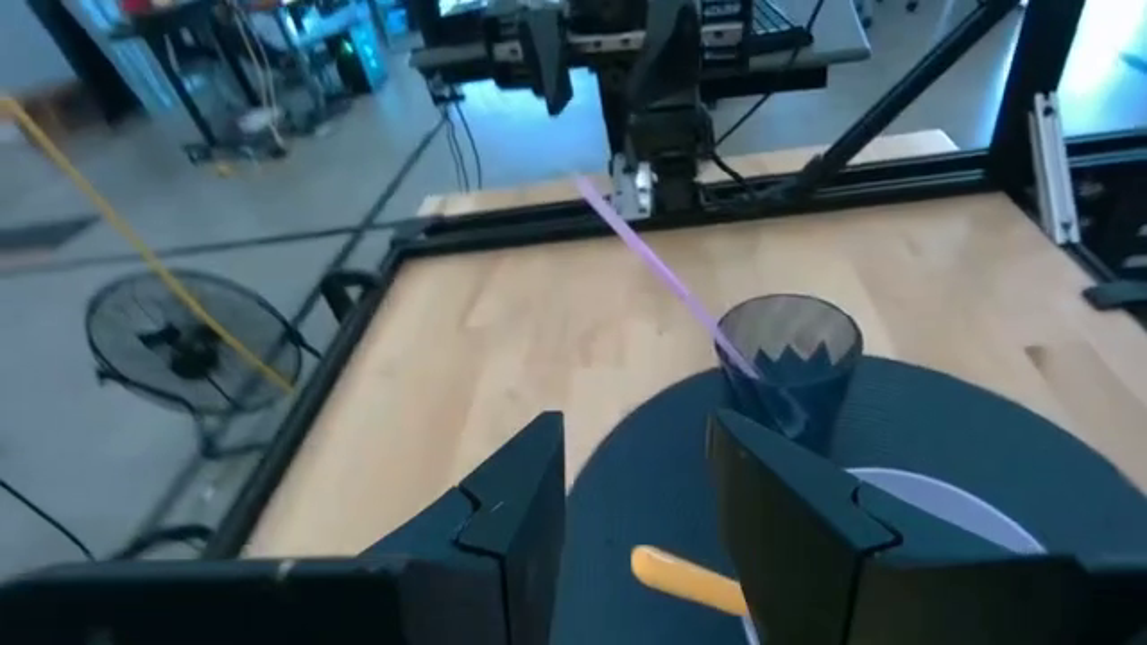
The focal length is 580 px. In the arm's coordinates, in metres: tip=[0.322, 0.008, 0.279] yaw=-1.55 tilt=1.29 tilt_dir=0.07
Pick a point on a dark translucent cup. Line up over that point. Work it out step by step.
Dark translucent cup: pixel (791, 330)
Spot straight below the gripper: below the image
Gap right in the image ≈ 0.108 m
Gap up in the image ≈ 0.248 m
Image right, in the arm's axes = (cos(yaw), sin(yaw)) = (cos(-1.55), sin(-1.55)) = (0.021, -1.000)
Image up, in the arm's axes = (-sin(yaw), cos(yaw)) = (1.000, 0.021)
Move = gap right * image right + gap up * image up = 0.108 * (0.021, -1.000) + 0.248 * (1.000, 0.021) = (0.250, -0.103) m
New position = tip + move = (0.322, 0.008) + (0.250, -0.103) = (0.572, -0.095) m
Length of the move = sqrt(0.250^2 + (-0.103)^2) = 0.270 m
Lined up already (within 0.02 m)? 0.270 >= 0.02, so no
